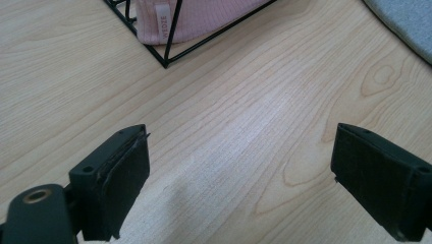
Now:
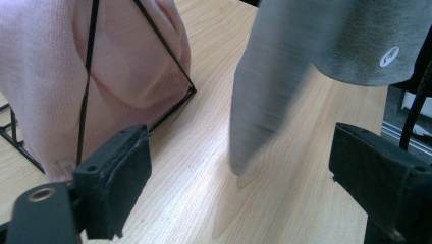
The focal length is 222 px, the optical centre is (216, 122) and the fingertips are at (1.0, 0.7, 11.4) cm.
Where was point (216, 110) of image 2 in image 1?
[337, 4]
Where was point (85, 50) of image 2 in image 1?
out of view
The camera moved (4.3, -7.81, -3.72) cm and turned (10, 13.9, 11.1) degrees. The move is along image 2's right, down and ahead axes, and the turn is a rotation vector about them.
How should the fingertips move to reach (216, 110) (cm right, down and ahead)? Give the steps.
Same point in image 1: (337, 4)
Lens distortion: small
With the camera's turn undone = (337, 4) rotated by (-10, -13.9, -11.1) degrees = (251, 44)
Parallax in y = 44 - 110 = -66 px
Pixels from centre = 44 - 122 = -78 px
Depth = (focal length * move down - pixels from centre * move ahead) / parallax = (222 * (-7.81) - (-78) * (-3.72)) / (-66) = (-1733.82 - 290.16) / (-66) = -2023.98 / (-66) = 30.7 cm
Right of the camera = (x - centre x) * depth / focal length = (216 - 216) * 30.7 / 222 = 0.0 cm
Down from the camera = (y - centre y) * depth / focal length = (110 - 122) * 30.7 / 222 = -1.7 cm
From the fingertips = (right, down, depth) - fingertips = (0.0, -1.7, 30.7) - (1.0, 0.7, 11.4) = (-1.0, -2.4, 19.3) cm
Is that point where the fingertips would close? no
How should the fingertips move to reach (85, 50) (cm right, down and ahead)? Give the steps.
Same point in image 1: out of view, so can't triangulate
Depth by eye ≈ 13.9 cm
Right of the camera = (x - centre x) * depth / focal length = (85 - 216) * 13.9 / 222 = -8.2 cm
Down from the camera = (y - centre y) * depth / focal length = (50 - 122) * 13.9 / 222 = -4.5 cm
From the fingertips = (right, down, depth) - fingertips = (-8.2, -4.5, 13.9) - (1.0, 0.7, 11.4) = (-9.2, -5.2, 2.5) cm
Is that point where the fingertips would close? no
